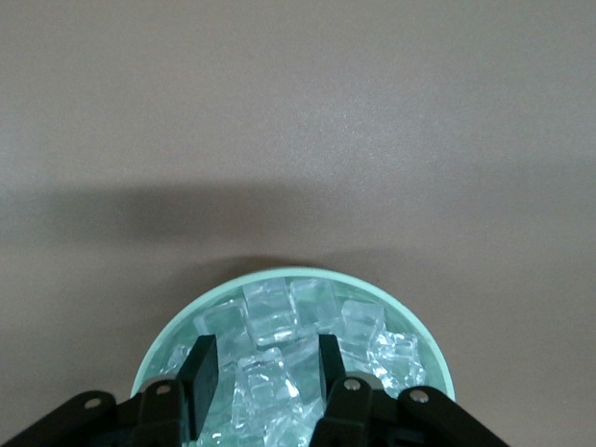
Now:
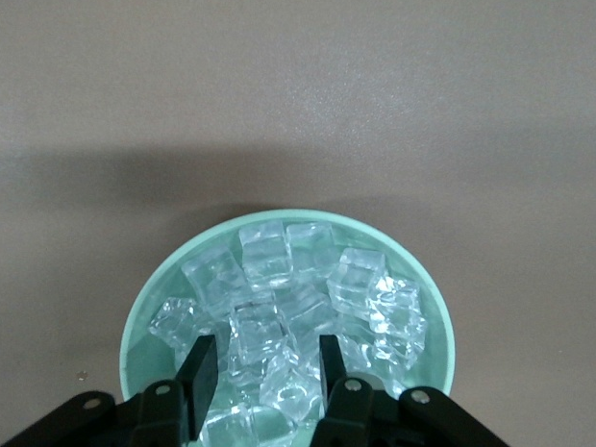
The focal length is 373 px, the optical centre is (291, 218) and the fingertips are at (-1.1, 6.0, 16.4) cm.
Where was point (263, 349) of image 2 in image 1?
[267, 402]
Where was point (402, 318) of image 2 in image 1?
[402, 370]
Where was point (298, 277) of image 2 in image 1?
[301, 329]
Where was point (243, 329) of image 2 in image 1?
[248, 383]
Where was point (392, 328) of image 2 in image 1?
[395, 382]
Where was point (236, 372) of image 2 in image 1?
[240, 425]
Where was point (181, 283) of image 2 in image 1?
[189, 335]
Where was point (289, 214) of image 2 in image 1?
[293, 273]
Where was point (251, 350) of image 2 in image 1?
[255, 403]
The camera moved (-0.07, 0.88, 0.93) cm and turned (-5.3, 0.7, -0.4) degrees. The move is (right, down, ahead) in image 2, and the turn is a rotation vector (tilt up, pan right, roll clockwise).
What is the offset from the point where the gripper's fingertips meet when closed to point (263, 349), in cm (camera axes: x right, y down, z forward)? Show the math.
Match in image 1: (267, 402)
Lens distortion: small, but there's too little parallax to triangulate reliably
Depth by eye ≈ 17.0 cm
Right of the camera = (x - centre x) * depth / focal length = (263 - 291) * 17.0 / 373 = -1.3 cm
Down from the camera = (y - centre y) * depth / focal length = (349 - 218) * 17.0 / 373 = 6.0 cm
From the fingertips = (right, down, depth) - fingertips = (-1.3, 6.0, 17.0) - (-1.1, 6.0, 16.4) = (-0.2, 0.0, 0.6) cm
Would closing now pinch that exact spot? maybe
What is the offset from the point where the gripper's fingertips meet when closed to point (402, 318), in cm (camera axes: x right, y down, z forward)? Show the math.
Match in image 1: (402, 370)
Lens distortion: small, but there's too little parallax to triangulate reliably
Depth by eye ≈ 16.2 cm
Right of the camera = (x - centre x) * depth / focal length = (402 - 291) * 16.2 / 373 = 4.8 cm
Down from the camera = (y - centre y) * depth / focal length = (318 - 218) * 16.2 / 373 = 4.3 cm
From the fingertips = (right, down, depth) - fingertips = (4.8, 4.3, 16.2) - (-1.1, 6.0, 16.4) = (5.9, -1.7, -0.2) cm
Would closing now pinch that exact spot? no
